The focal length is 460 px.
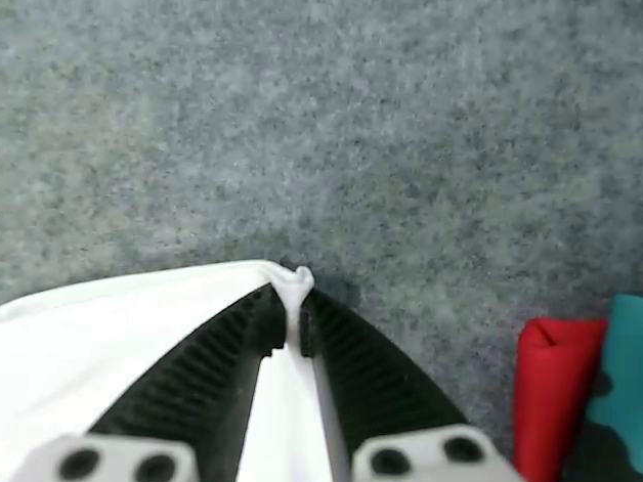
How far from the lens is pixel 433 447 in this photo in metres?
0.077

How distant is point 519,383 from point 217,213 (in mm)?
94

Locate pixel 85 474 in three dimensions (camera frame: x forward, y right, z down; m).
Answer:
(0.071, -0.036, 0.035)

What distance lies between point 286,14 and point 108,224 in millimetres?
76

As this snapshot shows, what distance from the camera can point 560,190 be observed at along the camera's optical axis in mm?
121

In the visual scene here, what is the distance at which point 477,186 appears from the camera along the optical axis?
12.3cm

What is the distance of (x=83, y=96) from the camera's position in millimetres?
126

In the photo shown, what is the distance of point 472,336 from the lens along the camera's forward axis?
0.132 metres

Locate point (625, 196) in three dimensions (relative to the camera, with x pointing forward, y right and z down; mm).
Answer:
(120, 78, -11)

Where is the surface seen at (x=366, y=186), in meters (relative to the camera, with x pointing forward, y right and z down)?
(0.125, 0.012, -0.015)

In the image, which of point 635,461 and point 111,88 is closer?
point 635,461

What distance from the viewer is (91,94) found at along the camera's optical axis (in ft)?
0.413

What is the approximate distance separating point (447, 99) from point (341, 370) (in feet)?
0.236

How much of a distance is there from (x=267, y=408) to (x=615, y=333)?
0.092 metres

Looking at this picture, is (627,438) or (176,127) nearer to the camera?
(627,438)

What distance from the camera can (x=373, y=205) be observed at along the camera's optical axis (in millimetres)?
126

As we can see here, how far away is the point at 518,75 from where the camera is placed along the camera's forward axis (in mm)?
116

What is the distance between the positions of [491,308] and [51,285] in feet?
0.419

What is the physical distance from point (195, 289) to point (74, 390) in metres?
0.049

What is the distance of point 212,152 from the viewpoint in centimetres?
12.6

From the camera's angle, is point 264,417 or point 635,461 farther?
point 264,417
